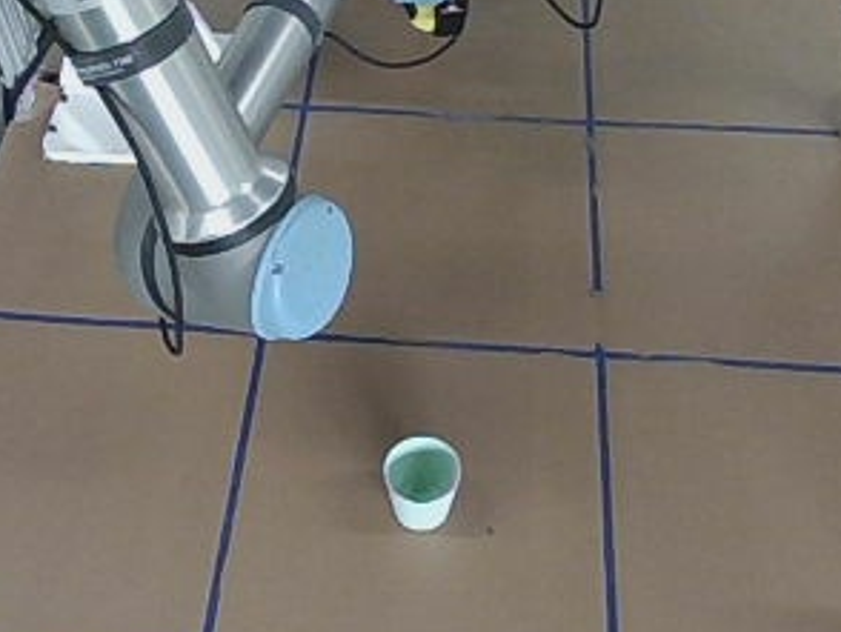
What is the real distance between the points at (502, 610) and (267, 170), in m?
0.51
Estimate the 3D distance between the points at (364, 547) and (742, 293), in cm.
57.1
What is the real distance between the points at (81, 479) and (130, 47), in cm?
57.1
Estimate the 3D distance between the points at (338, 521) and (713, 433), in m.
0.43
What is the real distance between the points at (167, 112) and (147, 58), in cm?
5.2
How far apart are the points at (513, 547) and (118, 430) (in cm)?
45.3
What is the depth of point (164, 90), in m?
0.75
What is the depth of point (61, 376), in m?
1.22
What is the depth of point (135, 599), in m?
1.06
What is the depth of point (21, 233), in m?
1.35
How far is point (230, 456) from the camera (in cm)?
115.6
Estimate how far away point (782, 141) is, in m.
1.45
